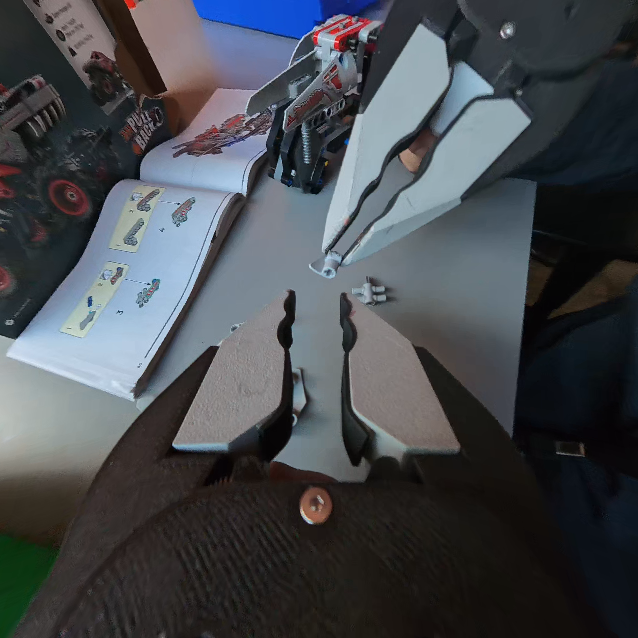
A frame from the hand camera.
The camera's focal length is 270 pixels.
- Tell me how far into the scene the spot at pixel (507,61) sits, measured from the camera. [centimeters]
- Roughly 11.4 cm.
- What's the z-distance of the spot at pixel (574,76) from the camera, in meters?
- Its depth is about 0.112 m.
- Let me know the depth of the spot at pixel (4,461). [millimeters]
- It's roughly 178 mm from the lens.
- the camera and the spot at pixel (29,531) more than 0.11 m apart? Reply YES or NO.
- YES
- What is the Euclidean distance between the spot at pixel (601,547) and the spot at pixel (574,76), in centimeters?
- Looks like 22.9 cm.
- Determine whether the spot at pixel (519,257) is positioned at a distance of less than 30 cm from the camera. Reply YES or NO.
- YES
